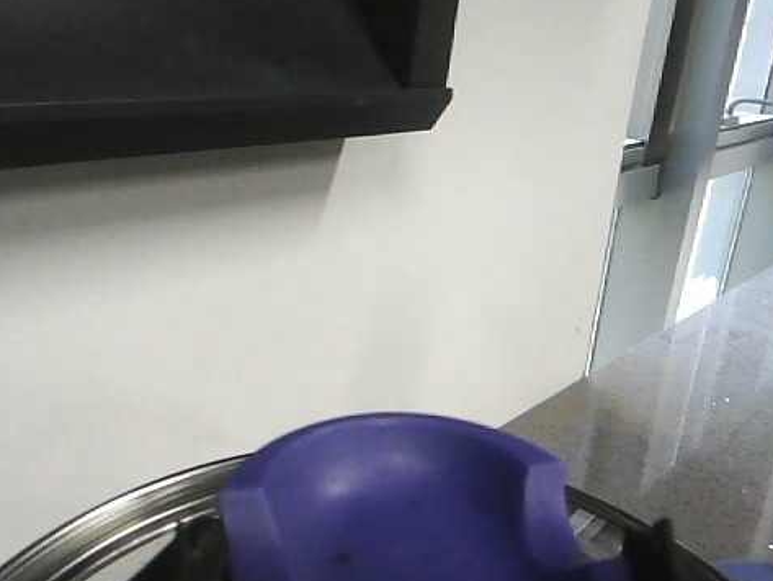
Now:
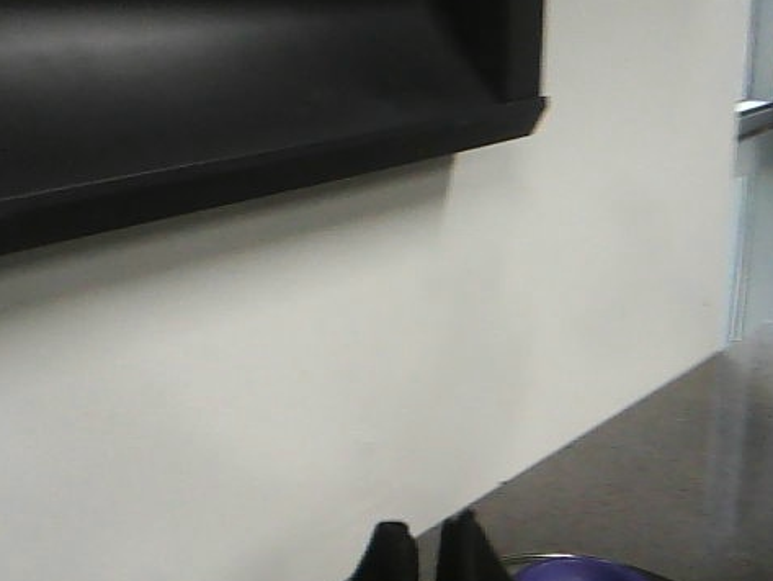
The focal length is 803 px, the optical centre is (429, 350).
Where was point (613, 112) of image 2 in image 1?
[510, 121]
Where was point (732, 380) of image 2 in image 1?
[593, 405]
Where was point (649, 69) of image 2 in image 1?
[549, 83]
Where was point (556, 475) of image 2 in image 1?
hidden
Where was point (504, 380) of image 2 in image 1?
[372, 391]
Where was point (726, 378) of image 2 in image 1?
[587, 404]
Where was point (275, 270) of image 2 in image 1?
[123, 245]
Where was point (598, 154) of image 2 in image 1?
[492, 163]
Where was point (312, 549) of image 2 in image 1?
out of view
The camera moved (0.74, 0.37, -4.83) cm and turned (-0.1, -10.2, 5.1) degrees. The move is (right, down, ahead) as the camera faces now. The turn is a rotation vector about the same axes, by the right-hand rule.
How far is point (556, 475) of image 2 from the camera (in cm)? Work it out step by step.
Same point in image 1: hidden, so can't triangulate
Estimated depth ≈ 68.6 cm
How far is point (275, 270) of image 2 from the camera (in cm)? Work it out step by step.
Same point in image 1: (123, 245)
Lens distortion: small
Corrected for the turn = (123, 245) rotated by (0.1, 10.2, -5.1) degrees = (270, 269)
Disparity in x = 270 − 275 = -5 px, too small to triangulate
Estimated depth ≈ 47.1 cm
